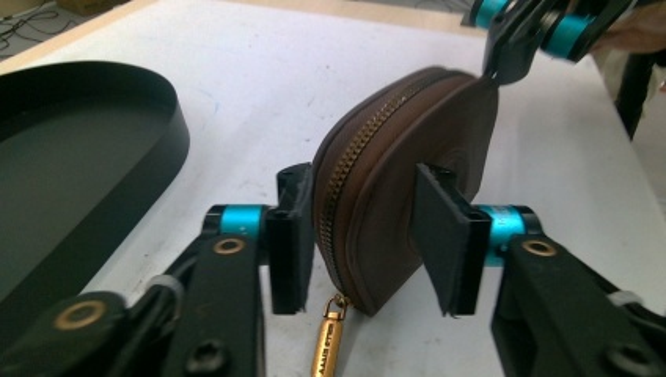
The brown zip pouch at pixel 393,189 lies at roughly 105 mm from the camera.
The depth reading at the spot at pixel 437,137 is 116 mm.
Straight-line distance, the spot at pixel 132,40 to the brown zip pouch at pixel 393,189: 366 mm.
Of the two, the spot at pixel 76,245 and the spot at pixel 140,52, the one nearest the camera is the spot at pixel 76,245.
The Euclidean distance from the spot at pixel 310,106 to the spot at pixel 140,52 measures 192 mm.
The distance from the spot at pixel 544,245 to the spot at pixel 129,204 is 187 mm.
